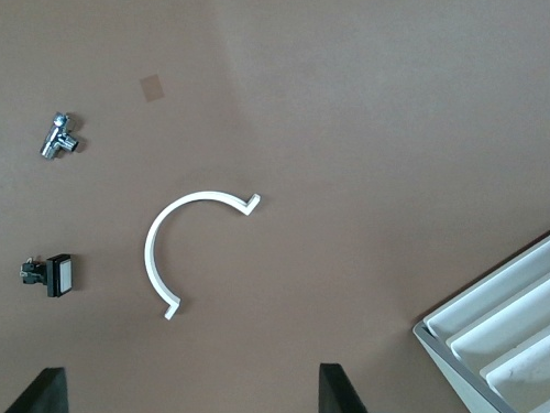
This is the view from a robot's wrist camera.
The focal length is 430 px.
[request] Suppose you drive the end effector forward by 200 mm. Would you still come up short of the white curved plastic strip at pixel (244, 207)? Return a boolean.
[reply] True
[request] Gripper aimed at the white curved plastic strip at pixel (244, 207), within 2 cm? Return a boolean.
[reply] False
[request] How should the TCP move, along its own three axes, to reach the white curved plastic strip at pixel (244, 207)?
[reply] Right: 38 mm, up: 36 mm and forward: 379 mm
